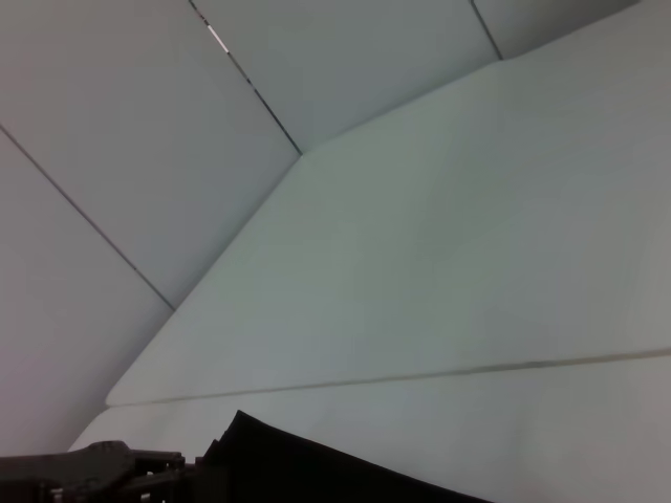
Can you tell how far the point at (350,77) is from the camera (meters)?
1.014 meters

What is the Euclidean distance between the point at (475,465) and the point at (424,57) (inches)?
28.2 inches

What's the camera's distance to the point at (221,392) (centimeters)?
62.5 centimeters

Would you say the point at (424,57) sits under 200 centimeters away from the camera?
yes

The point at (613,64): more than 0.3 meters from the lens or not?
yes

